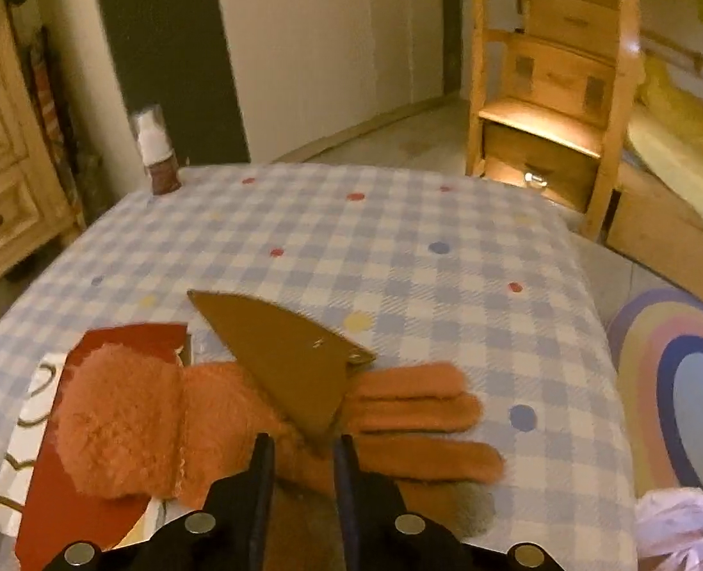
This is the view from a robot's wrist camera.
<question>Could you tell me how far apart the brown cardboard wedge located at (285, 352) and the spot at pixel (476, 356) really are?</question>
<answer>The brown cardboard wedge located at (285, 352) and the spot at pixel (476, 356) are 96 mm apart.</answer>
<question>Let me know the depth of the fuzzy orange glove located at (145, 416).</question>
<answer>In camera coordinates, the fuzzy orange glove located at (145, 416) has a depth of 133 mm.</answer>
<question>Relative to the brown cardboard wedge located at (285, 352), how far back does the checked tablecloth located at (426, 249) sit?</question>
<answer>The checked tablecloth located at (426, 249) is more remote from the camera than the brown cardboard wedge located at (285, 352) by 89 mm.</answer>
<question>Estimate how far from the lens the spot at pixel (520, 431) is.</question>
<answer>The depth of the spot at pixel (520, 431) is 157 mm.</answer>
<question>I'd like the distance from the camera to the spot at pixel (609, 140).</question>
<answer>The distance from the camera to the spot at pixel (609, 140) is 884 mm.</answer>
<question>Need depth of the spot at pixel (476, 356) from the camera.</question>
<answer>In this image, the depth of the spot at pixel (476, 356) is roughly 192 mm.</answer>
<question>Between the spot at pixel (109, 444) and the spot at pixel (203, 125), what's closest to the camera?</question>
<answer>In the depth comparison of the spot at pixel (109, 444) and the spot at pixel (203, 125), the closer one is the spot at pixel (109, 444).</answer>
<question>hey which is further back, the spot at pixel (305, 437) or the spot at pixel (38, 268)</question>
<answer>Between the spot at pixel (305, 437) and the spot at pixel (38, 268), the greater distance from the camera belongs to the spot at pixel (38, 268).</answer>
